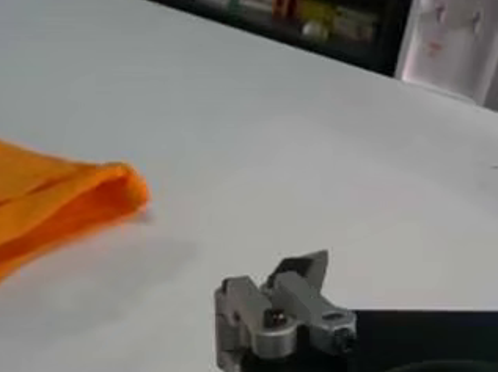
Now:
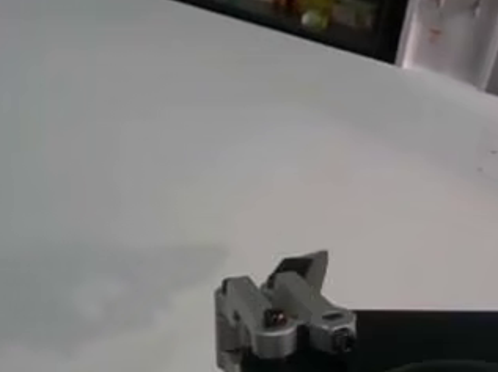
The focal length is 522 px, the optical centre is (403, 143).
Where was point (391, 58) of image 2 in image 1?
[391, 71]
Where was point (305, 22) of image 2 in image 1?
[306, 33]
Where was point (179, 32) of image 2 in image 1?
[188, 43]
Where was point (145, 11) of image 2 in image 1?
[154, 22]
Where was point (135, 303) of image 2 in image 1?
[152, 310]
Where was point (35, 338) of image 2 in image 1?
[56, 341]
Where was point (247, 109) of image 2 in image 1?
[256, 120]
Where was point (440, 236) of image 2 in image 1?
[444, 249]
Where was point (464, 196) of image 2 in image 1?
[467, 211]
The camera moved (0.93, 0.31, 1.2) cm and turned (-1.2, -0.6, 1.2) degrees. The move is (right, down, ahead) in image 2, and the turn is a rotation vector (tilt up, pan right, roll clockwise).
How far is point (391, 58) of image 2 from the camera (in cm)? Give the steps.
Same point in image 1: (391, 71)
Lens distortion: small
With the camera's turn undone = (391, 71) rotated by (1.2, 0.6, -1.2) degrees = (395, 60)
Shift in x = 395 - 391 = 4 px, too small to triangulate
Estimated depth ≈ 180.7 cm
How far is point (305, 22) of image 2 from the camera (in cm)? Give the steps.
Same point in image 1: (306, 33)
Lens distortion: small
With the camera's turn undone = (306, 33) rotated by (1.2, 0.6, -1.2) degrees = (309, 24)
Shift in x = 309 - 305 = 4 px, too small to triangulate
Estimated depth ≈ 173.4 cm
